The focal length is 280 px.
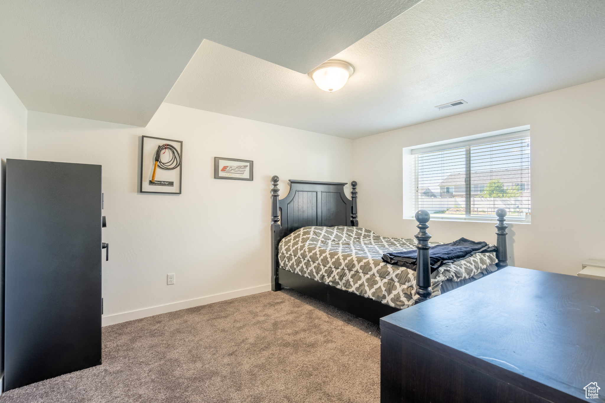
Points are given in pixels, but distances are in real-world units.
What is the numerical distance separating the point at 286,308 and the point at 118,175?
2.11 m

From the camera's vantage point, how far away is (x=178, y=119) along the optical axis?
2994 millimetres

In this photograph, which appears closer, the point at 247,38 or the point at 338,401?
the point at 247,38

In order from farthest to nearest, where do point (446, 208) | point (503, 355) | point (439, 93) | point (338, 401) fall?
1. point (446, 208)
2. point (439, 93)
3. point (338, 401)
4. point (503, 355)

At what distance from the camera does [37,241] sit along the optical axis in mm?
1800

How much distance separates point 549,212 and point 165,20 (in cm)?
336

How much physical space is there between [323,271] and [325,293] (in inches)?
8.9

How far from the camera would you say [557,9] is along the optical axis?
5.09 feet

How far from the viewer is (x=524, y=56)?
2.02 metres

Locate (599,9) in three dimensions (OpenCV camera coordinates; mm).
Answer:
(1644, -1063, 1548)

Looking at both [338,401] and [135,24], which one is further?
[338,401]

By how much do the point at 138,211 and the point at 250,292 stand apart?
157 centimetres

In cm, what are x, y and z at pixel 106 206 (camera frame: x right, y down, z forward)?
(-183, 5, 261)

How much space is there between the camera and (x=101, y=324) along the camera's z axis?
2.22 m

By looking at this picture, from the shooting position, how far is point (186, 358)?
2.01 metres

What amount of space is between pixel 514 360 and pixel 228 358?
1.93m

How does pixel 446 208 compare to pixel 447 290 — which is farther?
pixel 446 208

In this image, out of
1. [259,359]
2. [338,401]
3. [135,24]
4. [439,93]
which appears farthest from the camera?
[439,93]

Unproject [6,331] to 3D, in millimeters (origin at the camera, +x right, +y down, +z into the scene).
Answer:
(-1789, 784, 1691)

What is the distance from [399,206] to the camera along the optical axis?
390cm

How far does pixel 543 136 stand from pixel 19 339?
443cm

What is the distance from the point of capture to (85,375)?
1.83m

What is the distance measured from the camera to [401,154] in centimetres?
387
